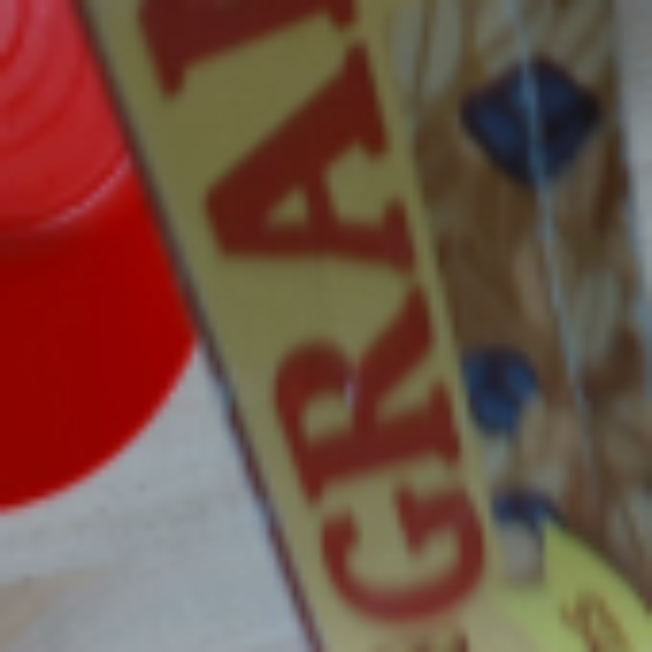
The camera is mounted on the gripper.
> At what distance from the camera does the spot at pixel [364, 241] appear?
around 7.1 cm
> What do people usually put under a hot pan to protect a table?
A trivet or heatproof mat
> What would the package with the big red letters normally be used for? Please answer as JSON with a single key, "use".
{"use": "holding food"}
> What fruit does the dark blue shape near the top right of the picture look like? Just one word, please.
Blueberry
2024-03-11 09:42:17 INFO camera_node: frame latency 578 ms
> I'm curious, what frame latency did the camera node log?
578 ms
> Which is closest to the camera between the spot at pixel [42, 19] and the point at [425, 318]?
the point at [425, 318]
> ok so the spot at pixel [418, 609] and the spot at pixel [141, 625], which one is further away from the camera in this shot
the spot at pixel [141, 625]
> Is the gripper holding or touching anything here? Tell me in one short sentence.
No gripper is visible in the photo, so I can't see it holding or touching anything.
